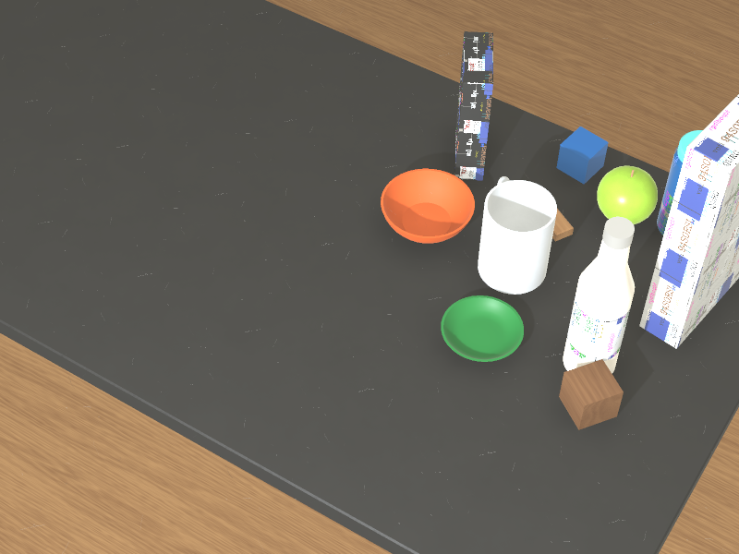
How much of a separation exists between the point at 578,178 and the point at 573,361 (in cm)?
30.3

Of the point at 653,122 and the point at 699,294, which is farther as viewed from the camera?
the point at 653,122

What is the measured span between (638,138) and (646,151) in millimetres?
41

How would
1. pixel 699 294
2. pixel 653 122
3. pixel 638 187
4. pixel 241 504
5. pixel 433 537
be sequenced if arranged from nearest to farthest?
1. pixel 433 537
2. pixel 699 294
3. pixel 638 187
4. pixel 241 504
5. pixel 653 122

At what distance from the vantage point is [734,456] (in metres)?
2.578

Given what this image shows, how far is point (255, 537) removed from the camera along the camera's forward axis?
2461mm

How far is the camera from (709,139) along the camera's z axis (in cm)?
140.1

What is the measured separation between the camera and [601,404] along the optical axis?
151.3 centimetres

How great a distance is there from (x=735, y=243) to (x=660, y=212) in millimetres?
157

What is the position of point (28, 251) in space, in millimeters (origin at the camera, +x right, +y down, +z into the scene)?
(-413, -31, 1689)

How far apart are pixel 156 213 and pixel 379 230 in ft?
0.908

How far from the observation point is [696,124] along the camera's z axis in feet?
10.264

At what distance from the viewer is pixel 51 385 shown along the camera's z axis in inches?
104.78

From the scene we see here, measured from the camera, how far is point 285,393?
1562 mm

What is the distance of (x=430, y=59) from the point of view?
3254mm

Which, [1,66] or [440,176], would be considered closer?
[440,176]

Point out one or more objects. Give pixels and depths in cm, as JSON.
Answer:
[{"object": "box", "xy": [474, 104], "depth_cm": 166.9}, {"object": "bowl", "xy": [427, 205], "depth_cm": 173.8}]

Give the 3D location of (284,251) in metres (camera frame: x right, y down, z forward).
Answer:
(-0.104, -0.031, 1.693)
